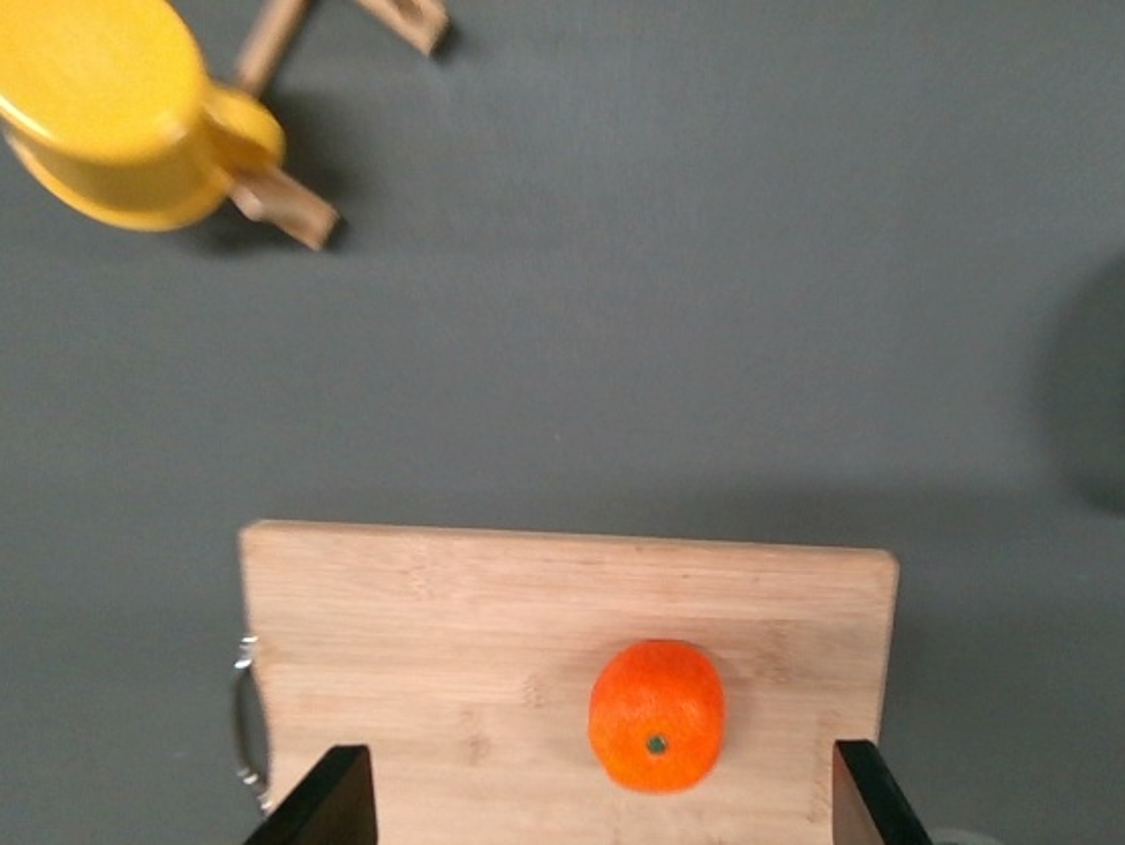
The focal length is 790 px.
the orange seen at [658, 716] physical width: 6 centimeters
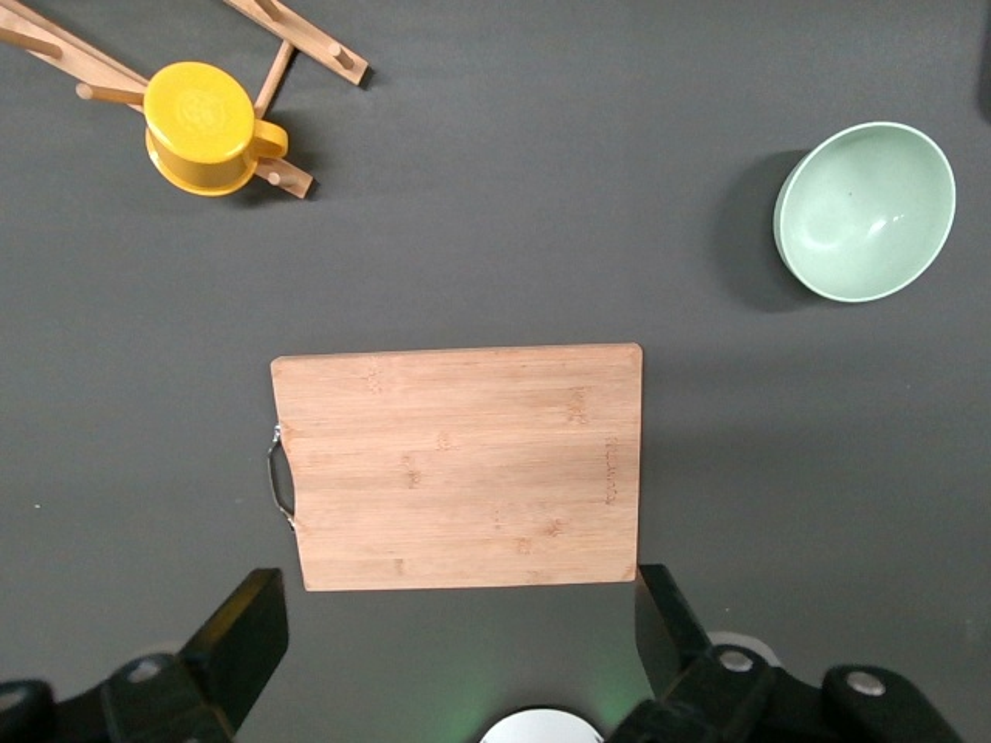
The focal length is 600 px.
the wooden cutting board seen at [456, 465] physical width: 33 centimeters
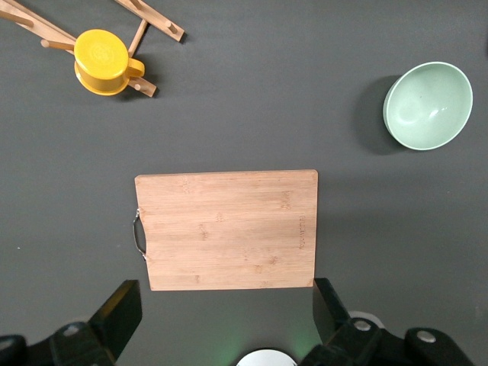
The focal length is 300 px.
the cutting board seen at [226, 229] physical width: 33 centimeters
